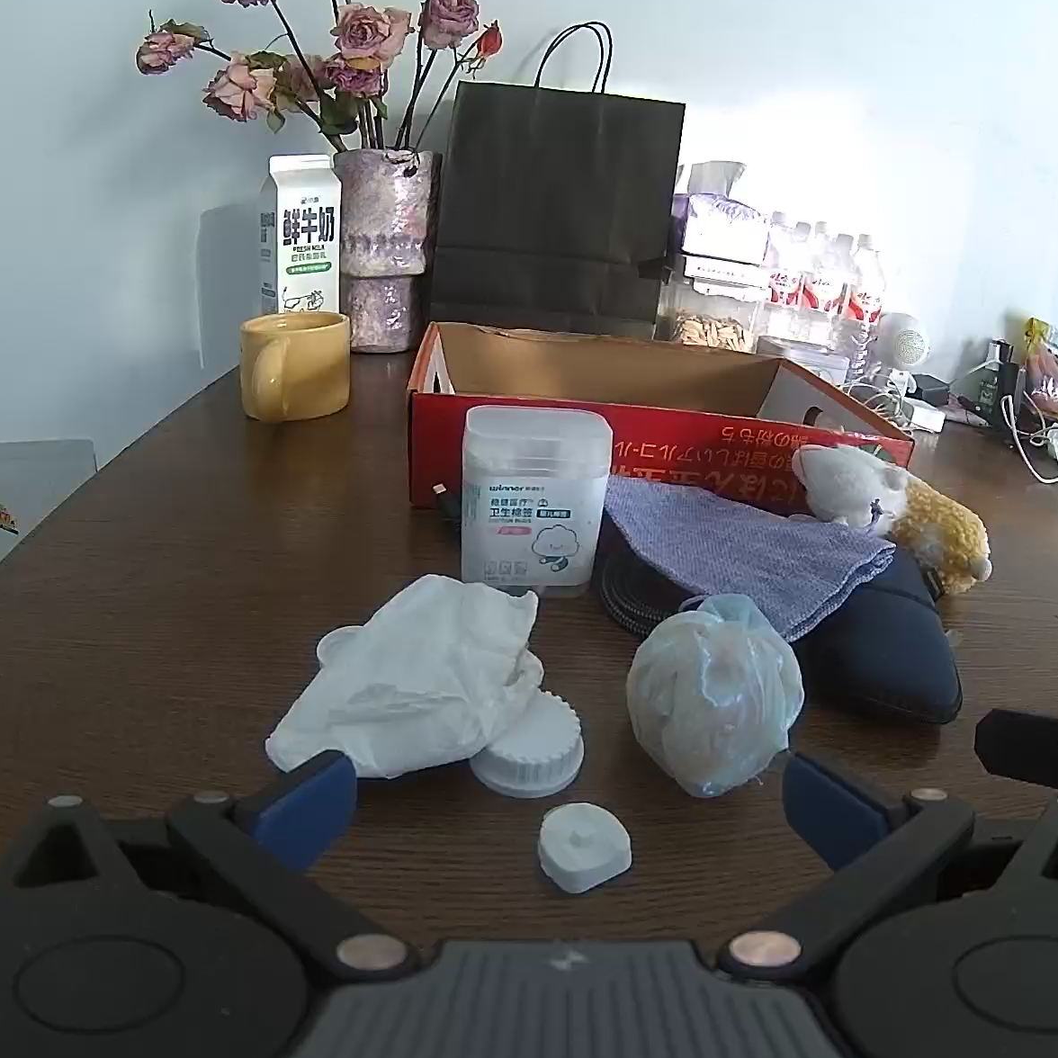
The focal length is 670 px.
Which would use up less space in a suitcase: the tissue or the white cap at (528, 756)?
The white cap.

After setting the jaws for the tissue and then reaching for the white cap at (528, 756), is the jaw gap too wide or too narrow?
Too wide.

